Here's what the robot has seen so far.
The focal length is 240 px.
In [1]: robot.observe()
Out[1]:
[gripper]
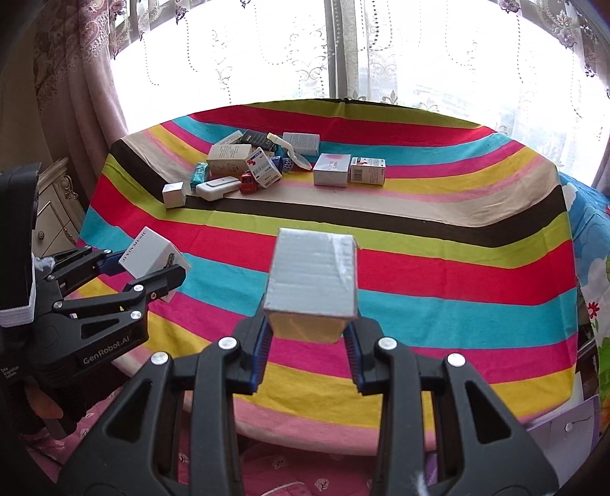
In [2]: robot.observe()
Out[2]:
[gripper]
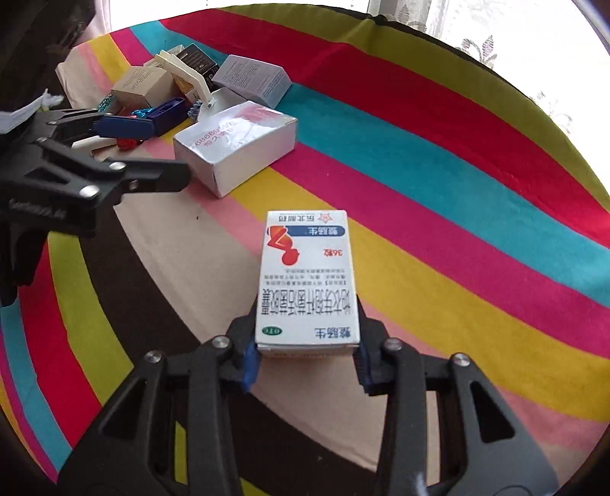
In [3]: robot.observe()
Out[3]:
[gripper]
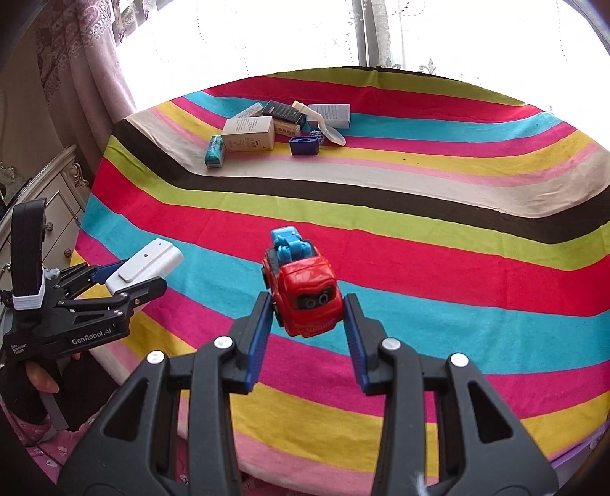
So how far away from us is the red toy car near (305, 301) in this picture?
About 10.1 cm.

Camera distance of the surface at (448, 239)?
About 22.6 cm.

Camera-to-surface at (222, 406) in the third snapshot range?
About 4.9 cm.

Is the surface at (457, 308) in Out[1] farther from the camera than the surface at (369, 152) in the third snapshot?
No.

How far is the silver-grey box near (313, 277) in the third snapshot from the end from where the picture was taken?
About 8.3 cm.

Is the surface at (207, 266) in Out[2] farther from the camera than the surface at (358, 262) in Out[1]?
No.

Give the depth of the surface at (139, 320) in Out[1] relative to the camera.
About 11.6 cm.

